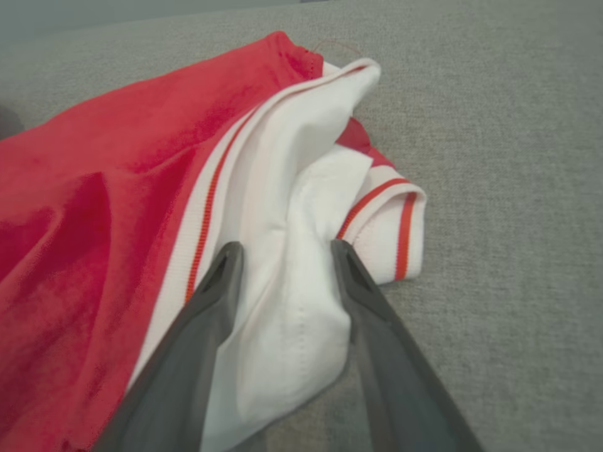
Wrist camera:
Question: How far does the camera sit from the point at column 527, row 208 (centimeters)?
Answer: 12cm

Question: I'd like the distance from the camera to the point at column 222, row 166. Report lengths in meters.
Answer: 0.11m

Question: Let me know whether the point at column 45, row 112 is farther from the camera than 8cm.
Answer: yes

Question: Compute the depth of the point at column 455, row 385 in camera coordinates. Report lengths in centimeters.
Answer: 10cm

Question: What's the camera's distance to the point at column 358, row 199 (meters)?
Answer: 0.12m

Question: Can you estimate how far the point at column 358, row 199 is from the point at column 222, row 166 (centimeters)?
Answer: 5cm

